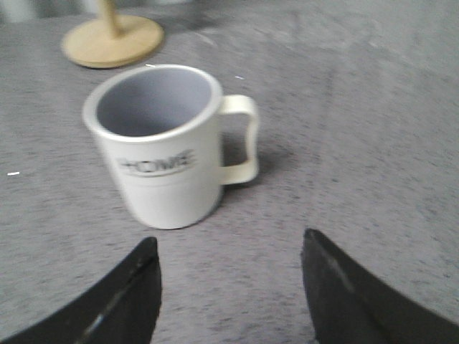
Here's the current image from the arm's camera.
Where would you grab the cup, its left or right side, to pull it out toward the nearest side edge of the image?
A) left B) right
A

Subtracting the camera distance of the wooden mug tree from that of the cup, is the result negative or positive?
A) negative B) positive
A

